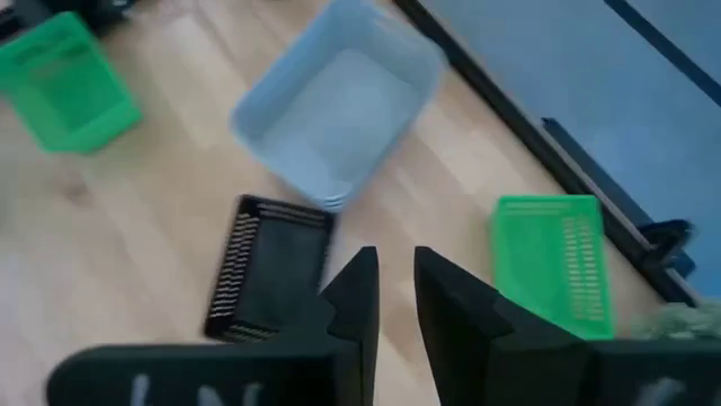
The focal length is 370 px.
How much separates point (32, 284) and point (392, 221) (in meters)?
0.440

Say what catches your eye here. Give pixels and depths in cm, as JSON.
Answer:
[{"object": "green basket", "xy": [552, 265], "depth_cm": 43.3}]

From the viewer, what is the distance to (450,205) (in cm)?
45.4

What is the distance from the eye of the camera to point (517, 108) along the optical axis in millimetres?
476

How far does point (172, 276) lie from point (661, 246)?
1.864 ft

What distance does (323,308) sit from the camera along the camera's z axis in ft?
0.215

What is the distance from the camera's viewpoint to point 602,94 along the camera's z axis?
1326 millimetres

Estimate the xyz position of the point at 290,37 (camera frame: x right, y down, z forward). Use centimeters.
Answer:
(-9.9, -23.5, 50.8)

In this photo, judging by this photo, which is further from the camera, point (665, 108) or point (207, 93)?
point (665, 108)

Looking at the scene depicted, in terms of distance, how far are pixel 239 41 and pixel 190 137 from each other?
0.155 m

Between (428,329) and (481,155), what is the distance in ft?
1.383

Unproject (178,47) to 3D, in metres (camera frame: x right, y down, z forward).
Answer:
(-0.255, -0.218, 0.502)

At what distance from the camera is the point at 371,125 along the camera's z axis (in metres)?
0.457

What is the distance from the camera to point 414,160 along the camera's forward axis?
0.468m

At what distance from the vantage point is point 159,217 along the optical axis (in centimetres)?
44.7

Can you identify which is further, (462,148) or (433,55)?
(462,148)

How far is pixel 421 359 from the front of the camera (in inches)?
16.10

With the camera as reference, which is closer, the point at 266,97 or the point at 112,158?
the point at 266,97
